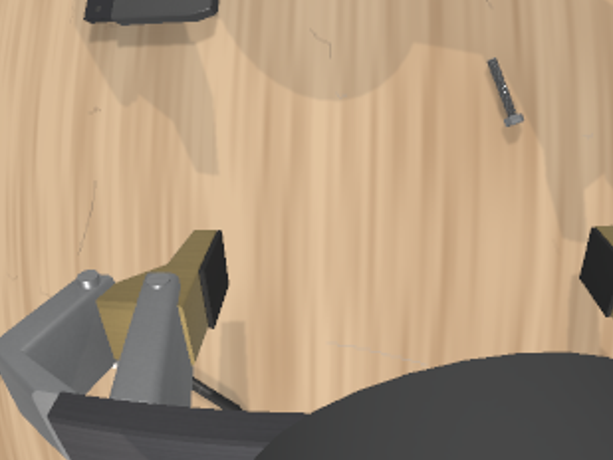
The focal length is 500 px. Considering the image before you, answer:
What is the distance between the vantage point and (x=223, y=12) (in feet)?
0.45

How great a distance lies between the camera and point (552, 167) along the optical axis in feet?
0.39

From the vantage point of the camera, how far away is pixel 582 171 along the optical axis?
11.8cm

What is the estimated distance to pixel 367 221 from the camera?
13.2 centimetres

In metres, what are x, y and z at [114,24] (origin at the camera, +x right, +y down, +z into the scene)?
(-0.062, -0.064, 0.143)

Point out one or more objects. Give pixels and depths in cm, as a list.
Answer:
- bolt (504, 94): 11.8 cm

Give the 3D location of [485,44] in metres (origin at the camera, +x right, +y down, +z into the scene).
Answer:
(0.047, -0.049, 0.121)

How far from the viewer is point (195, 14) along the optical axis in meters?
0.13

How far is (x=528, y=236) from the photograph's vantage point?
0.12 meters

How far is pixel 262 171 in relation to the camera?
5.37 inches

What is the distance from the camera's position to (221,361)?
0.472 feet
